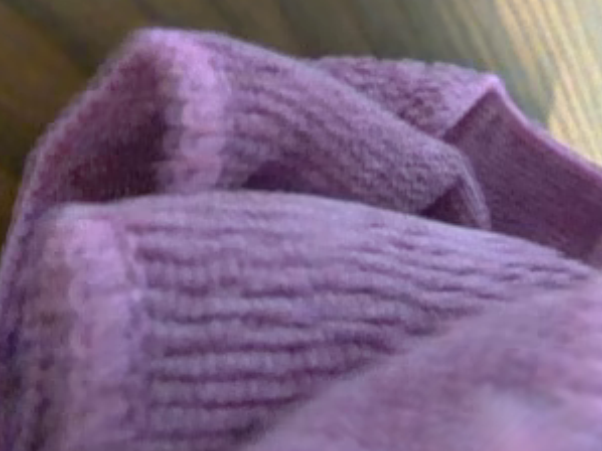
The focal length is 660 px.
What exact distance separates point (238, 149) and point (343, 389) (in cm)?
3.6

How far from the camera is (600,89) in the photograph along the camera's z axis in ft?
0.683

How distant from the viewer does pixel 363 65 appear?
11.8 cm

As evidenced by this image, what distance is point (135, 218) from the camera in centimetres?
7.4

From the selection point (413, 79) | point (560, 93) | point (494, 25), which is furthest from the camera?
point (560, 93)

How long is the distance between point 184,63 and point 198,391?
4.4cm

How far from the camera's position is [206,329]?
0.239ft

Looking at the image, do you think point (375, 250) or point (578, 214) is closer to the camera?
point (375, 250)

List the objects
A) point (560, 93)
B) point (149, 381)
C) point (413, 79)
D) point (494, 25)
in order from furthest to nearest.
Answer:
point (560, 93), point (494, 25), point (413, 79), point (149, 381)

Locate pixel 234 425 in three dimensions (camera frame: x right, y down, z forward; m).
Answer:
(-0.007, 0.022, 0.073)

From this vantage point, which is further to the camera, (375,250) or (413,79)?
(413,79)

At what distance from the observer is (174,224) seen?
7.5cm

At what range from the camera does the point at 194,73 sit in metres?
0.088

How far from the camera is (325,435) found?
71 millimetres

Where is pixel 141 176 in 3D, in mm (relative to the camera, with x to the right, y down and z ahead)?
(-22, -7, 89)

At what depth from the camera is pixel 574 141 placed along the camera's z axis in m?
0.206

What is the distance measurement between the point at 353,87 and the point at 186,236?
0.051m

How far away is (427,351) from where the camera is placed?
0.264 ft

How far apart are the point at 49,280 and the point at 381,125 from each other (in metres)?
0.059

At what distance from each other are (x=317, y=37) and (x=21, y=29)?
0.174 feet

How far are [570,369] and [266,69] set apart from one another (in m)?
0.057

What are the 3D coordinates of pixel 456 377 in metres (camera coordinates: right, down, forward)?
(0.018, 0.018, 0.077)

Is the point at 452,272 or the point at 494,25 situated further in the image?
the point at 494,25
